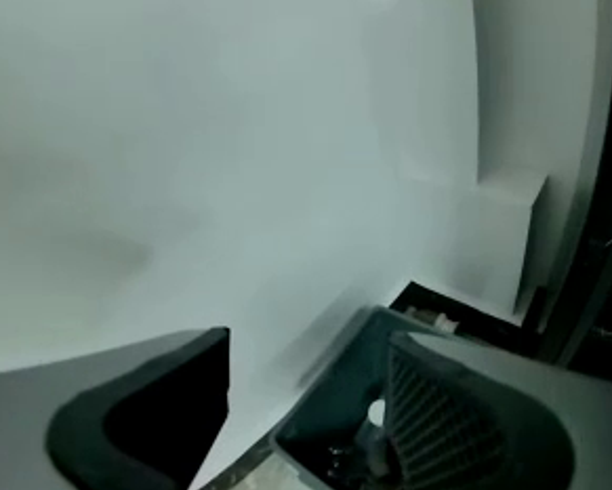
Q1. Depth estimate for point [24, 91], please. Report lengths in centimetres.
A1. Its depth is about 19.4 centimetres.

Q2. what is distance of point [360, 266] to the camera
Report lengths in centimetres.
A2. Approximately 61.5 centimetres.

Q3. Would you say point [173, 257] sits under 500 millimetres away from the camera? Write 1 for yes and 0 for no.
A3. 1

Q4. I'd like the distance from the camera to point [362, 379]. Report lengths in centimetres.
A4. Somewhere near 52.6 centimetres.

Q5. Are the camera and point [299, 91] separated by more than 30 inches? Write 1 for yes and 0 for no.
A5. 0

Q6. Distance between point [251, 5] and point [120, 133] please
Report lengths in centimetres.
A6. Looks like 20.6 centimetres.

